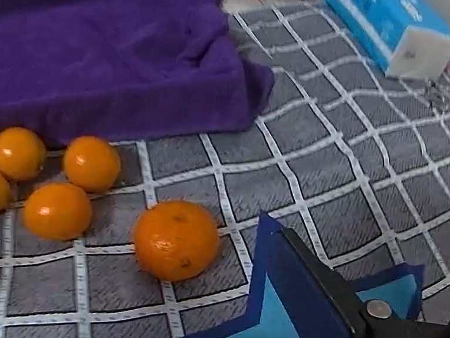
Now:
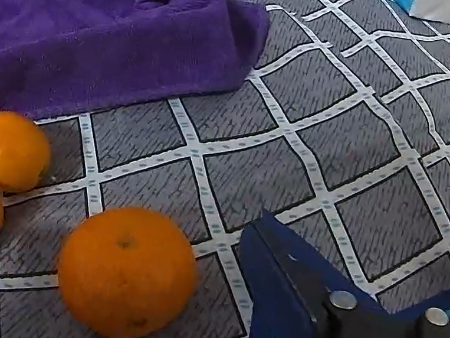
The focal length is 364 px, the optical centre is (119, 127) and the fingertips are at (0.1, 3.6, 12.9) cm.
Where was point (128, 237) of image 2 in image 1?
[181, 215]
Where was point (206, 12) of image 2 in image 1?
[229, 77]
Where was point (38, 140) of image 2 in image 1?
[113, 157]
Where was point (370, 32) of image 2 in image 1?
[348, 90]
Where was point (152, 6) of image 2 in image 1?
[190, 65]
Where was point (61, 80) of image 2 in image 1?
[128, 117]
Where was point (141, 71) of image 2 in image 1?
[183, 114]
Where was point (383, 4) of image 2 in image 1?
[363, 67]
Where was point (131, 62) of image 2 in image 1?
[177, 108]
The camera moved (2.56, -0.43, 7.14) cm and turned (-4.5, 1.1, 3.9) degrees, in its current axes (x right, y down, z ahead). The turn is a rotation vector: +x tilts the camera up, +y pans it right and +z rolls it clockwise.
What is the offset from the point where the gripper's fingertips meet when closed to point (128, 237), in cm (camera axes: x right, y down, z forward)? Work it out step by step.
In image 1: (181, 215)
Lens distortion: small
With the camera's turn undone = (181, 215) rotated by (4.5, -1.1, -3.9) degrees = (178, 181)
Shift in y = 181 - 237 = -56 px
Pixels from centre = 181 - 127 = 54 px
Depth = (focal length * move down - pixels from centre * move ahead) / shift = (364 * (-0.43) - 54 * 7.14) / (-56) = (-156.52 - 385.56) / (-56) = -542.08 / (-56) = 9.7 cm
Right of the camera = (x - centre x) * depth / focal length = (128 - 119) * 9.7 / 364 = 0.2 cm
Down from the camera = (y - centre y) * depth / focal length = (237 - 127) * 9.7 / 364 = 2.9 cm
Offset = (right, down, depth) - fingertips = (0.2, 2.9, 9.7) - (0.1, 3.6, 12.9) = (0.1, -0.7, -3.2) cm
Is that point where the fingertips would close? maybe
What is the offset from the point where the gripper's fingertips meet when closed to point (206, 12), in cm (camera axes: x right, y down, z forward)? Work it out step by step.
In image 1: (229, 77)
Lens distortion: too large to triangulate
Depth by eye ~ 14.7 cm
Right of the camera ~ 3.7 cm
Down from the camera ~ -4.9 cm
Offset = (right, down, depth) - fingertips = (3.7, -4.9, 14.7) - (0.1, 3.6, 12.9) = (3.6, -8.5, 1.8) cm
Is that point where the fingertips would close? no
